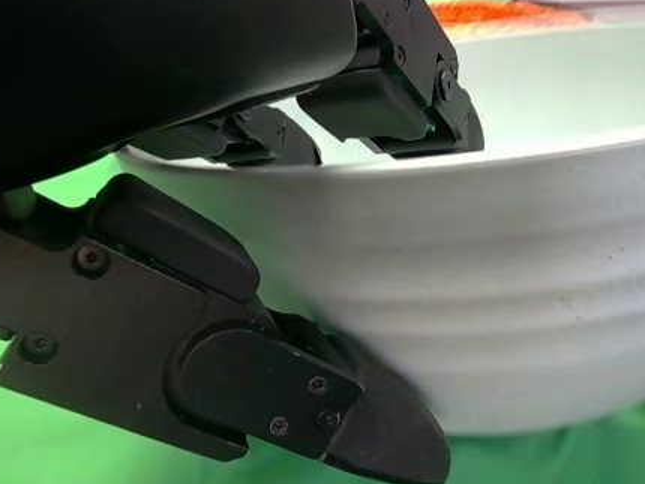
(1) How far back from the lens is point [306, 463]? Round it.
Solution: Around 7 in.
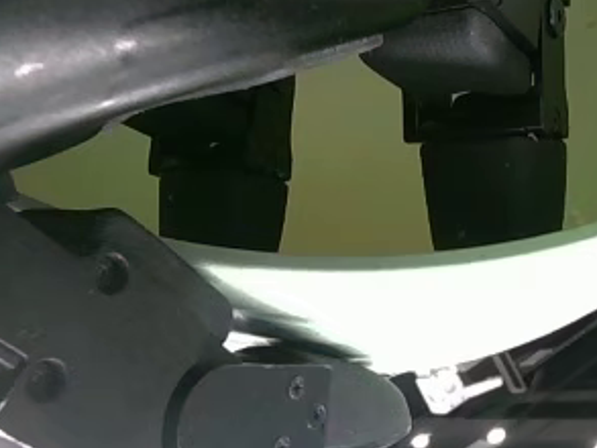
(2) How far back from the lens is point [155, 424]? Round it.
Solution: Around 4 in.
